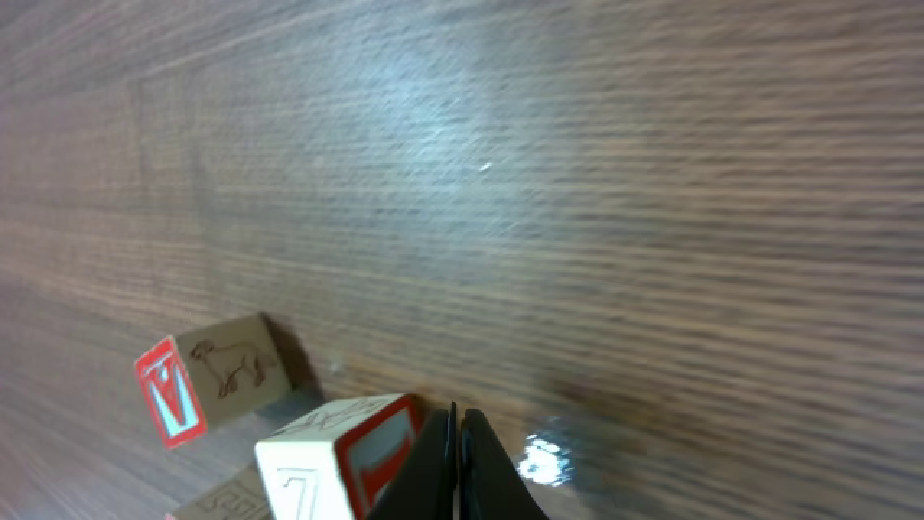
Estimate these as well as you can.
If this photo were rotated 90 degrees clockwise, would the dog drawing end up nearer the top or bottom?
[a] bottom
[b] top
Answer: [b]
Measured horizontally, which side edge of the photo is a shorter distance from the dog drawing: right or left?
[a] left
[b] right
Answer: [a]
